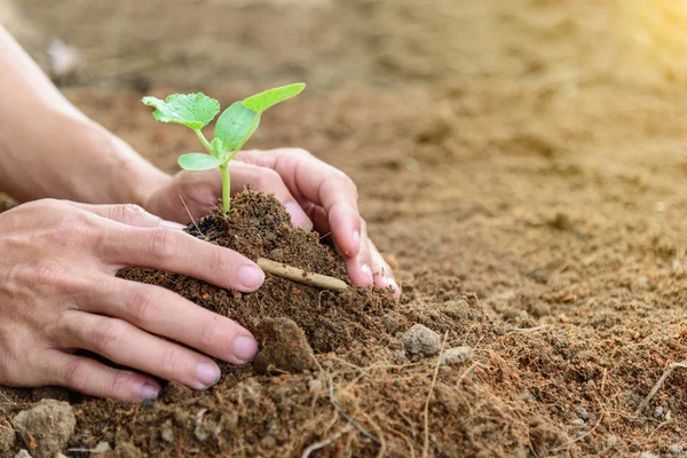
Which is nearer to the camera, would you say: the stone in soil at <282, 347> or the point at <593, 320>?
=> I'd say the stone in soil at <282, 347>.
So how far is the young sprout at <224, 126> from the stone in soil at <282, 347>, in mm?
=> Estimated: 113 mm.
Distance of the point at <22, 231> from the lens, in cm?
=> Roughly 51.9 cm.
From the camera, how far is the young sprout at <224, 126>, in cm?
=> It's roughly 50.5 cm from the lens.
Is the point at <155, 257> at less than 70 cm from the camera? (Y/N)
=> Y
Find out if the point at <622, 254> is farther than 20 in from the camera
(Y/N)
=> Y
